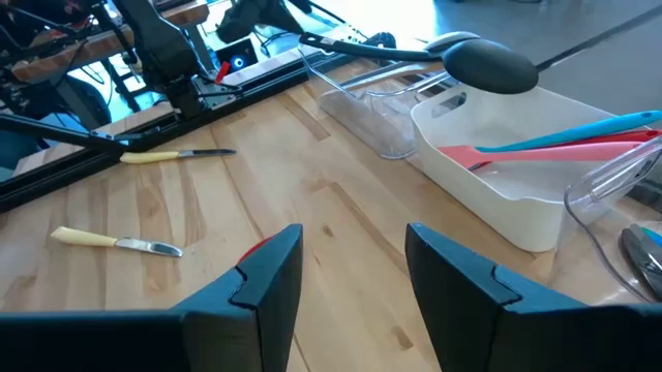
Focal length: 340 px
Based on the photo, which is farther from the gripper's fingertips: the white tray at column 528, row 115 or the teal utensil at column 622, row 123? Answer in JSON. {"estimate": "white tray"}
Sideways direction to move the gripper away from the pink utensil at column 592, row 151? Answer in JSON. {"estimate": "left"}
After a forward step of 10 cm, would the gripper's fingertips sit beyond the pink utensil at column 592, row 151? Answer in JSON. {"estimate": false}
